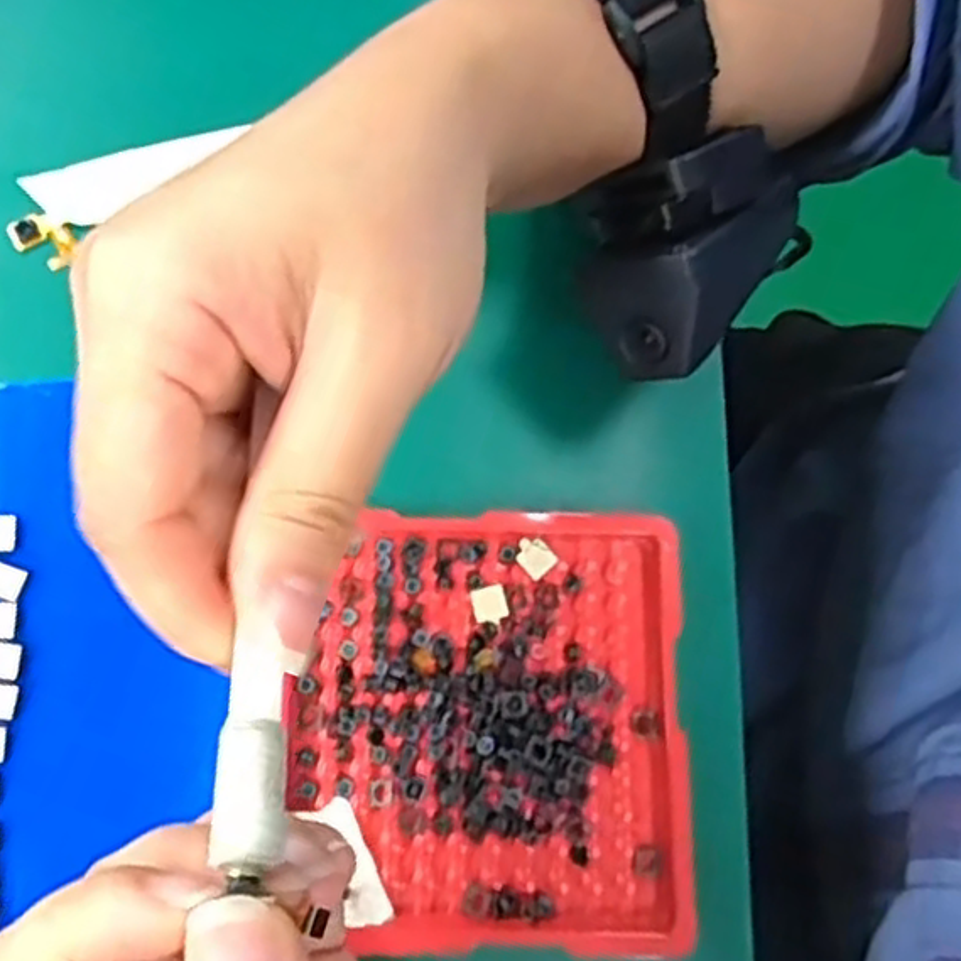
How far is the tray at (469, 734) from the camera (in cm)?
25.0
